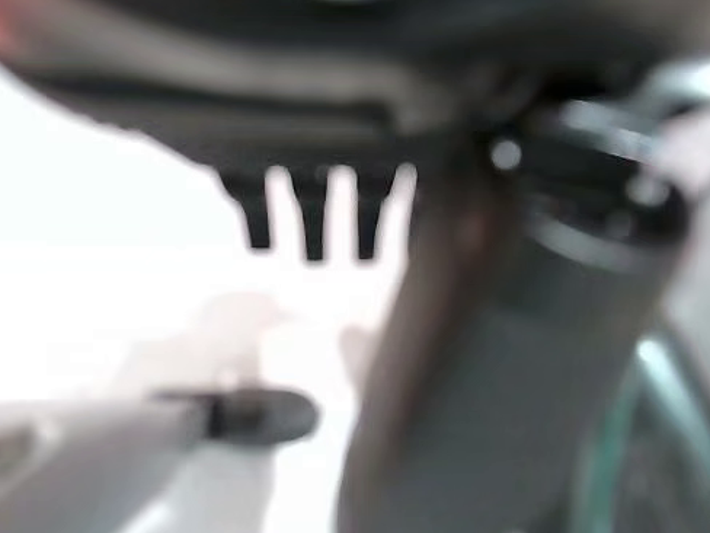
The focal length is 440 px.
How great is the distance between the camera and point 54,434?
0.582 feet

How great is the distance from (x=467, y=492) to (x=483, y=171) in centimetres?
4.9

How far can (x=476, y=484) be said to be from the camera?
6.6 cm

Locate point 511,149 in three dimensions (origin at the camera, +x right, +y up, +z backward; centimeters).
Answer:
(1.9, 1.4, -5.5)

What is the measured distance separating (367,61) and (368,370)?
48 mm

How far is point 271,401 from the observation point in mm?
479

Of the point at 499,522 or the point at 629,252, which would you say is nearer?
the point at 629,252

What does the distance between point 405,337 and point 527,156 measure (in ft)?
0.095

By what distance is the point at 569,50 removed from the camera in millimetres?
48

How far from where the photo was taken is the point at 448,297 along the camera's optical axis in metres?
0.056

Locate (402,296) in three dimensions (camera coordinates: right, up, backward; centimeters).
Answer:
(0.7, -0.5, -6.7)

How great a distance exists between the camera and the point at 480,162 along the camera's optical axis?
57mm

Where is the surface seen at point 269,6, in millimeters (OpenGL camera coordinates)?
(-8, 25, -44)

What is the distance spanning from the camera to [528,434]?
0.059 meters

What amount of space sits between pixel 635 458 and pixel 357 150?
145 mm

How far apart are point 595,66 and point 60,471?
20.9 cm

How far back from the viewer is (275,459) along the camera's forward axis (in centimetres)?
46.9

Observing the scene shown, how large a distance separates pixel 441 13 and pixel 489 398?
0.044m

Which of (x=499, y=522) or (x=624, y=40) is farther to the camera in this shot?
(x=499, y=522)

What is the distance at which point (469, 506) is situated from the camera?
70 millimetres
